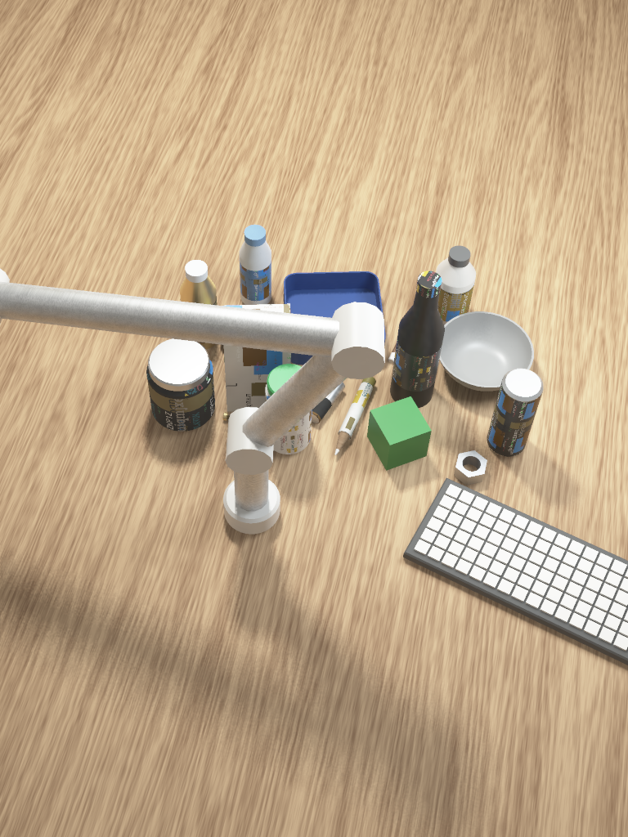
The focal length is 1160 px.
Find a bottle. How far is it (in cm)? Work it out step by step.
Location: (419, 344)
Edges: (397, 334), (441, 342)
Size in pixels = sqrt((441 - 397)^2 + (342 - 334)^2) = 45 px
Real size: about 5.8 cm
Distance = focal length * real size / size in pixels = 1160 * 5.8 / 45 = 149.5 cm
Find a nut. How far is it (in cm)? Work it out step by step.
Location: (467, 474)
Edges: (466, 485), (474, 450)
Size in pixels = sqrt((474 - 466)^2 + (485 - 450)^2) = 36 px
Real size: about 4.8 cm
Distance = focal length * real size / size in pixels = 1160 * 4.8 / 36 = 154.7 cm
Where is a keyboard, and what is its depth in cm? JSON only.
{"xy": [526, 566], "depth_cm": 145.1}
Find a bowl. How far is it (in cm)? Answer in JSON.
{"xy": [484, 349], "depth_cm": 166.9}
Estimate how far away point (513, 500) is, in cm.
152.7
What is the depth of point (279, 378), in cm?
147.0
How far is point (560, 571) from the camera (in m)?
1.448
